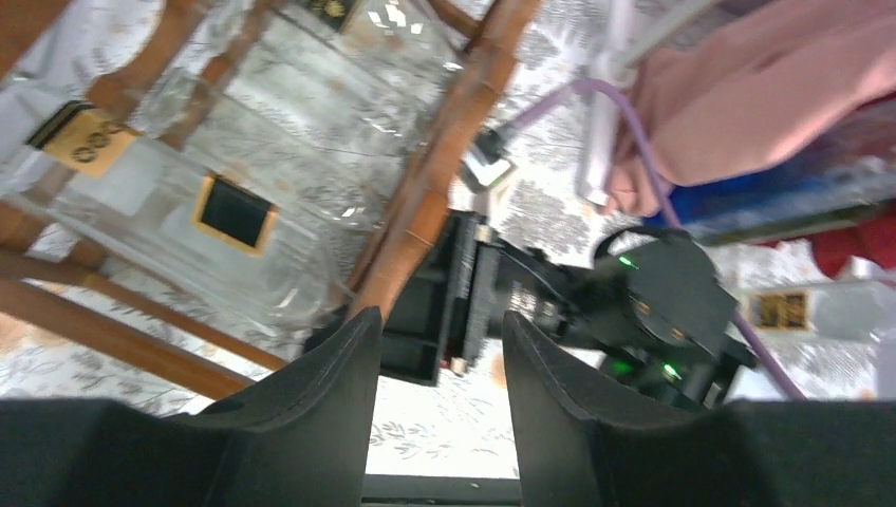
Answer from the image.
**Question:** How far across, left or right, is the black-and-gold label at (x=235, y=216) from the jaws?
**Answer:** 119 millimeters left

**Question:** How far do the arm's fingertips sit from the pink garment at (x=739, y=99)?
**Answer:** ~390 millimeters

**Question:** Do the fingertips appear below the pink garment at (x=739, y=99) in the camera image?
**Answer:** yes

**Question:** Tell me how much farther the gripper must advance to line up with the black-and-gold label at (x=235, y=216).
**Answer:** ~100 millimeters

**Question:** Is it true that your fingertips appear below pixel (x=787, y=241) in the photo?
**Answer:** yes

